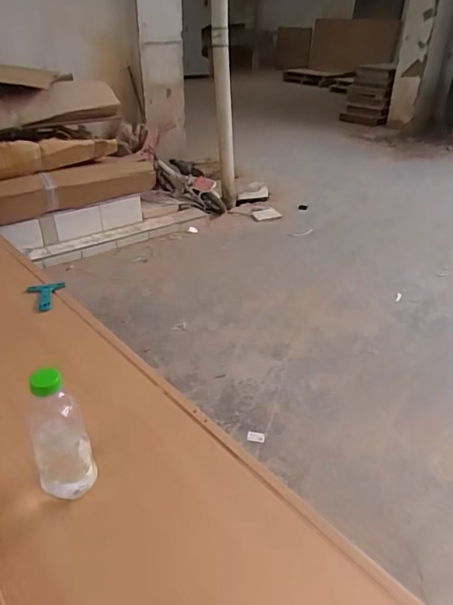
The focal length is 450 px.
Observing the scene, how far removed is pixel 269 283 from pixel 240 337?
0.527m

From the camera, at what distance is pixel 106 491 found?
70.4 centimetres

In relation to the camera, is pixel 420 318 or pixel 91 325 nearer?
pixel 91 325

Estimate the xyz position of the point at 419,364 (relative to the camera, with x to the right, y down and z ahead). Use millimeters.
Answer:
(817, 264, 1911)

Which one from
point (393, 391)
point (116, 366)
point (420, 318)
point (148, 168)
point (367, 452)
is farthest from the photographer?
point (148, 168)

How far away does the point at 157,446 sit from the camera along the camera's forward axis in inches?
30.71

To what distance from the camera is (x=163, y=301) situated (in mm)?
2317

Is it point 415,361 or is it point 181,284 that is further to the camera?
point 181,284

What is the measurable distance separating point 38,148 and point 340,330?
174.9cm

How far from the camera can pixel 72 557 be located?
0.623m

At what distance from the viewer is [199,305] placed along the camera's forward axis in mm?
2315

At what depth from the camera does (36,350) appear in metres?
1.011

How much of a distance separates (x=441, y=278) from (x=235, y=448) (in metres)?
1.971

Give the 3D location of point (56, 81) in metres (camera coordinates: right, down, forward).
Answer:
(-0.824, -1.071, 2.185)

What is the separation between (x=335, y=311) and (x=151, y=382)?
1473 mm

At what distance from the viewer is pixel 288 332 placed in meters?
1.991

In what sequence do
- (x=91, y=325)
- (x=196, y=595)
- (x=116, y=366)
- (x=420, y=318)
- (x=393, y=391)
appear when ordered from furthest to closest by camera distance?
(x=420, y=318), (x=393, y=391), (x=91, y=325), (x=116, y=366), (x=196, y=595)

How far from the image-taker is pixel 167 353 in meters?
1.952

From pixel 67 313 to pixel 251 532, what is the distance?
0.711 meters

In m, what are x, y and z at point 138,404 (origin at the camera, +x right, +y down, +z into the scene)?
(-0.168, 0.195, 0.864)

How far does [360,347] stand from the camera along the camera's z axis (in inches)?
78.65

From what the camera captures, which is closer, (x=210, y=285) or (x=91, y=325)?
(x=91, y=325)

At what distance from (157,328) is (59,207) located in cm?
98.4
